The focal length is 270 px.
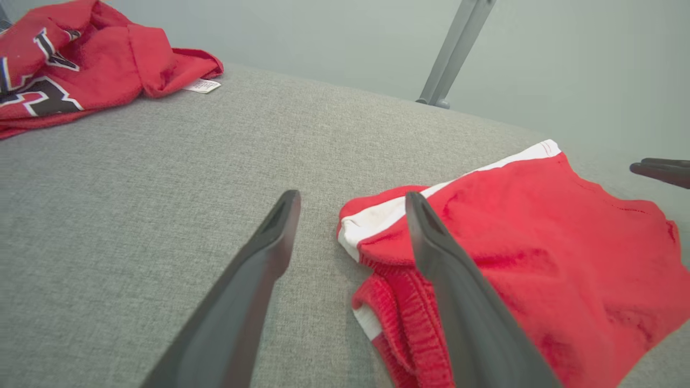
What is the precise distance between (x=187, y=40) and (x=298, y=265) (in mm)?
653

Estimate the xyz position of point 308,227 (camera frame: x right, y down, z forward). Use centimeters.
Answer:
(-2.4, 2.9, 17.7)

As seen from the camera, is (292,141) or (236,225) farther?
(292,141)

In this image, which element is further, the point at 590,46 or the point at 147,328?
the point at 590,46

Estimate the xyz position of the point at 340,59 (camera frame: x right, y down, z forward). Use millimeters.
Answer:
(-9, -294, 611)

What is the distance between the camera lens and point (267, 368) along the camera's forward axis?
0.406ft

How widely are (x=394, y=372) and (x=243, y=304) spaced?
10.5cm

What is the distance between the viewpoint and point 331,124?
0.264 metres

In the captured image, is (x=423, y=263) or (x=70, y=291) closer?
(x=423, y=263)

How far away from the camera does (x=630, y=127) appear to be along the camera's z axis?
732 mm

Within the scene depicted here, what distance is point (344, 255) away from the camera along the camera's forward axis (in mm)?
169

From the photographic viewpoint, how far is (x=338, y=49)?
0.596 m

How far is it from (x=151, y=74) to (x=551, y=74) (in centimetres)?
81.6

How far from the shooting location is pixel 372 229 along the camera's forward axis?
0.149 meters

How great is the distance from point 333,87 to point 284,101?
8.3cm

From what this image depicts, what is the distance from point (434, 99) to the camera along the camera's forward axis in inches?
27.11

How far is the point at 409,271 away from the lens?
0.429ft

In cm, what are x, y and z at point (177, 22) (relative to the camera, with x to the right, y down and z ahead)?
(-36.3, -35.3, 55.6)

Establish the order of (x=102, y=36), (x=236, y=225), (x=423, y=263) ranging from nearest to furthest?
(x=423, y=263), (x=236, y=225), (x=102, y=36)

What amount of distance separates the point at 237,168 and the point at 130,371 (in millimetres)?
131

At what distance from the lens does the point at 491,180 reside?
0.217 metres

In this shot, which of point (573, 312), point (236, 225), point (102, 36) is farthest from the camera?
point (102, 36)

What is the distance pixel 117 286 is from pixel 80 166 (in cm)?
10.1
